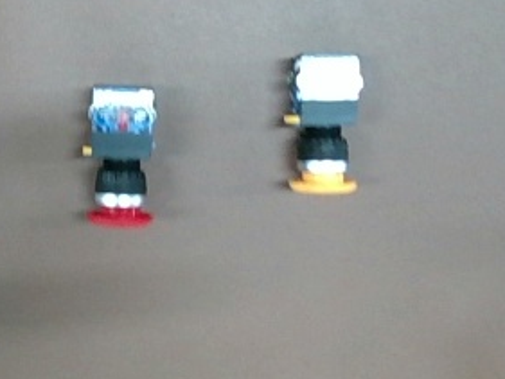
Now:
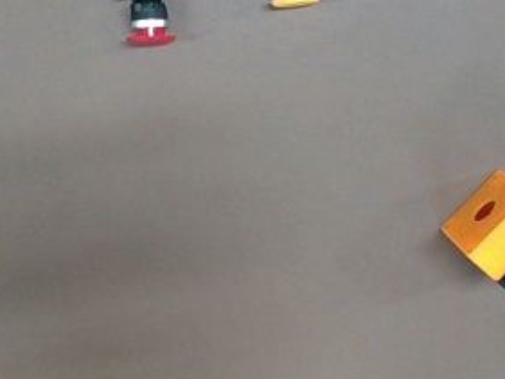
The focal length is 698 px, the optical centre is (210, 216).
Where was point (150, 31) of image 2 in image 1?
[120, 210]
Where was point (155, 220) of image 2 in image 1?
out of view
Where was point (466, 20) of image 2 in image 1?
out of view
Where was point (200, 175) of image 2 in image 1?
out of view
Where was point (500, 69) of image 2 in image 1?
out of view
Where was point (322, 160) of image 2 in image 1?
out of view
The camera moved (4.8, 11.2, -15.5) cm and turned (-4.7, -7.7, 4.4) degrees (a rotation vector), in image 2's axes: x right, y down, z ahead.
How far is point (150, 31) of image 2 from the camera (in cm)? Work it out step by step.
In image 1: (120, 210)
Lens distortion: small
With the camera's turn undone = (120, 210) rotated by (4.7, 7.7, -4.4) degrees = (212, 156)
Shift in y = 156 - 31 = 125 px
Pixels from centre = 156 - 216 = -60 px
Depth = (focal length * move down - pixels from centre * move ahead) / shift = (698 * 11.2 - (-60) * (-15.5)) / 125 = (7817.6 - 930) / 125 = 6887.6 / 125 = 55.1 cm
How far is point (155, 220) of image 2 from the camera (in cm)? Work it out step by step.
In image 1: out of view, so can't triangulate
Estimated depth: about 61.5 cm
